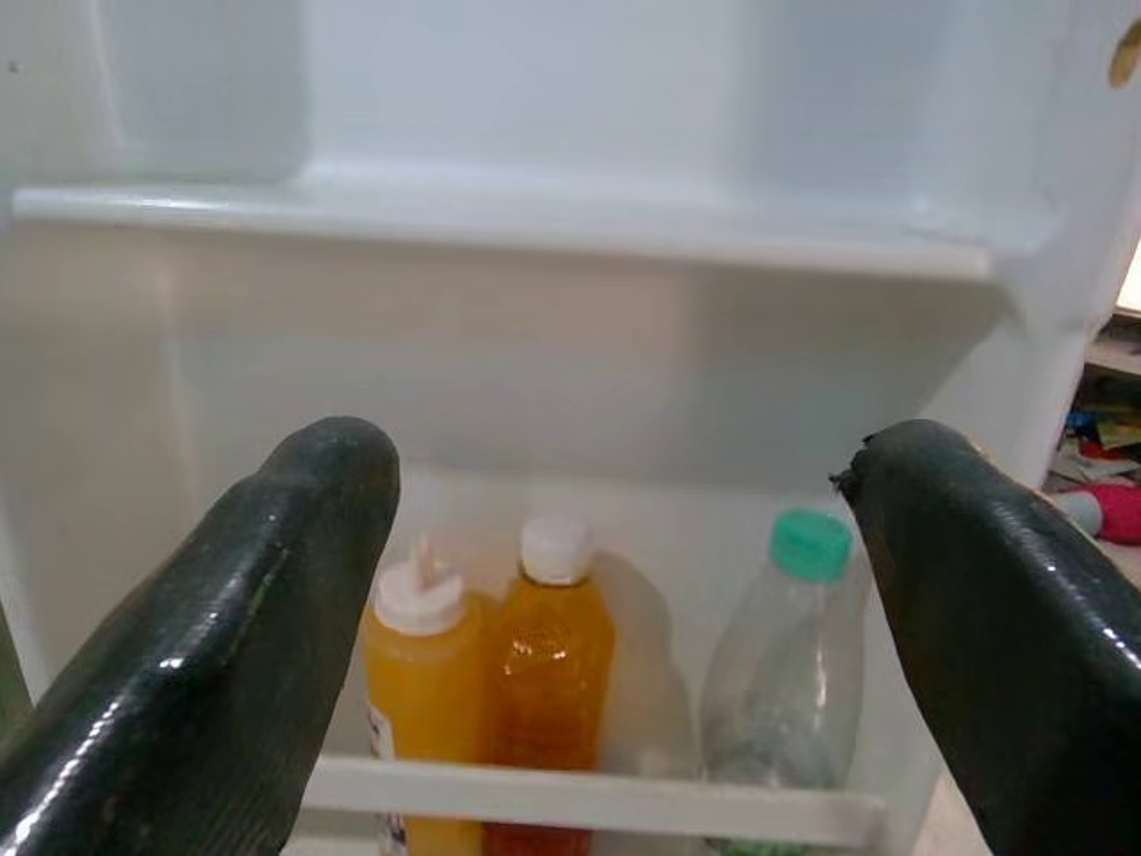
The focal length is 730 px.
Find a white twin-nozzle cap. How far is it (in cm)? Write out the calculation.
Pixel: (418, 601)
Edge pixels: (388, 625), (454, 567)
Size in pixels = √((454 - 388)² + (625 - 567)²) = 88 px
True size ≈ 3.4 cm
Distance from the camera = focal length · true size / size in pixels = 730 · 3.4 / 88 = 28.2 cm
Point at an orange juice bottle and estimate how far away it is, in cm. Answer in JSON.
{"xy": [553, 637], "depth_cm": 29.4}
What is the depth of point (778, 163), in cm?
25.2
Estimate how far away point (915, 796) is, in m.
0.25
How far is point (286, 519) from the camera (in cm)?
6.9
